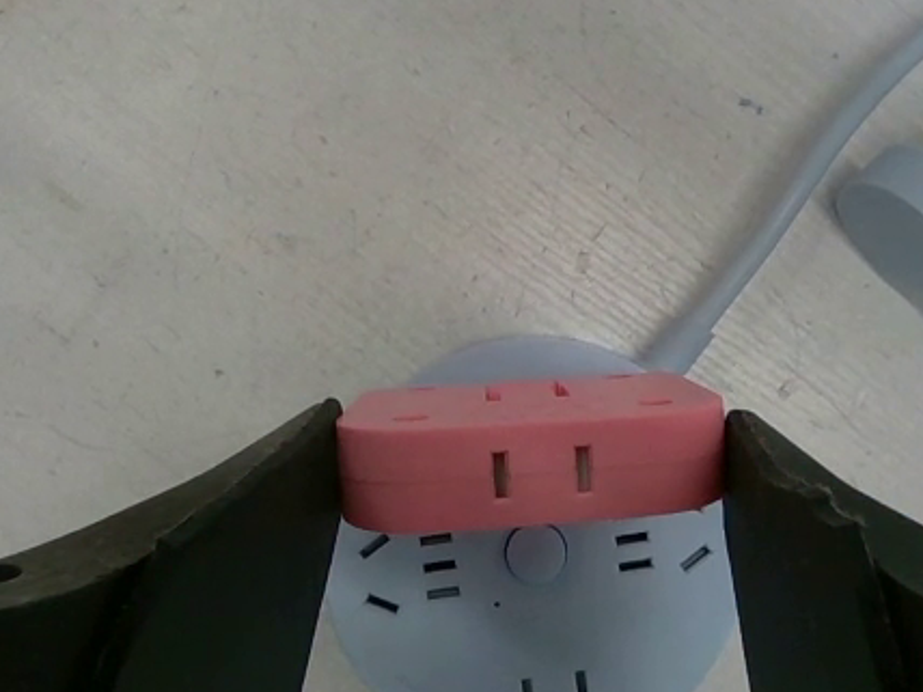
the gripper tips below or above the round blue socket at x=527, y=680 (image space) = above
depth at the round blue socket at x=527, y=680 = 0.20 metres
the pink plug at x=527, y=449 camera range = 0.13 metres
